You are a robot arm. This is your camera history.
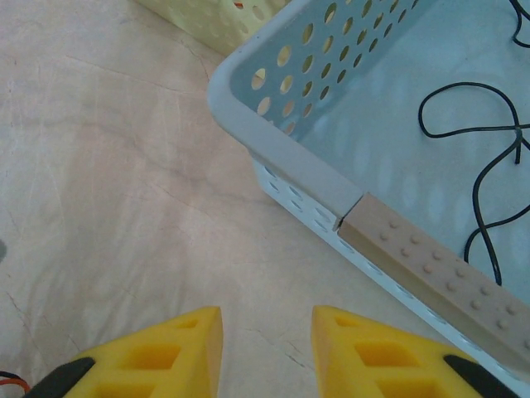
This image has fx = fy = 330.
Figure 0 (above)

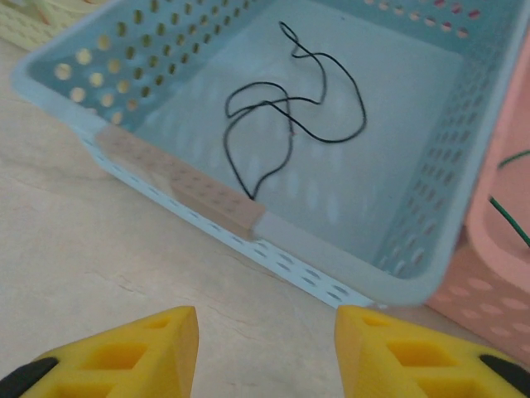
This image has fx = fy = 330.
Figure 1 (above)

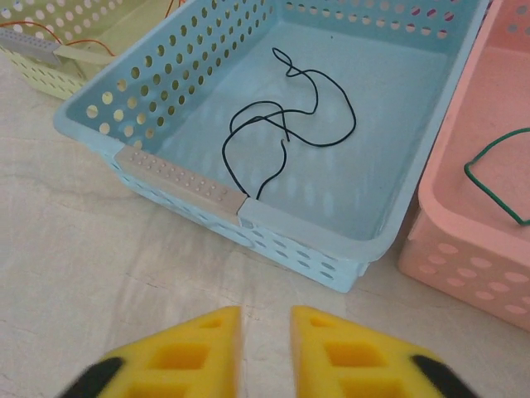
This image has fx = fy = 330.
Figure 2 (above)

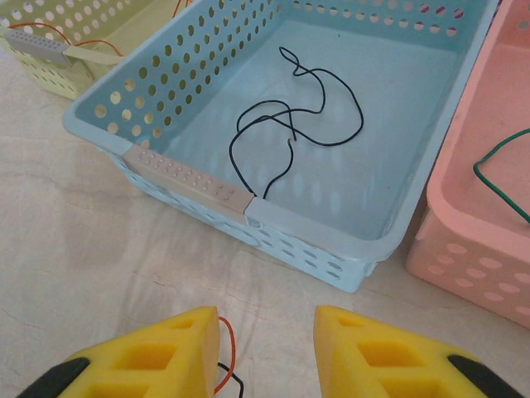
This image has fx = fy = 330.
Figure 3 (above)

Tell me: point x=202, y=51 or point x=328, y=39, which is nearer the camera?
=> Point x=202, y=51
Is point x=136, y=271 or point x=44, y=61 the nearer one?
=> Point x=136, y=271
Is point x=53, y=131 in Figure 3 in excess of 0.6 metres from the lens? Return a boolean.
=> False
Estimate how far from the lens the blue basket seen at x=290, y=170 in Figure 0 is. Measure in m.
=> 0.093 metres
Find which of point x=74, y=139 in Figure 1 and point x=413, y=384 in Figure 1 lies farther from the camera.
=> Point x=74, y=139 in Figure 1
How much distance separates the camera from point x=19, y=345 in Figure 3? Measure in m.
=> 0.210 metres
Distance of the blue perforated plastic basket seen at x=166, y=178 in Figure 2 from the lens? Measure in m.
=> 0.161 metres
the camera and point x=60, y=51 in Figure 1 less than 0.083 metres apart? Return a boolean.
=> False
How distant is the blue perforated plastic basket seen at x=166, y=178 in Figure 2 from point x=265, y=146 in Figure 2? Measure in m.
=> 0.130 metres
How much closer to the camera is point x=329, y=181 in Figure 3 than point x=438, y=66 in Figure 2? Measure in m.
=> 0.059 metres
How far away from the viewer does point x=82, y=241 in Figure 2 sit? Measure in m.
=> 0.246 metres
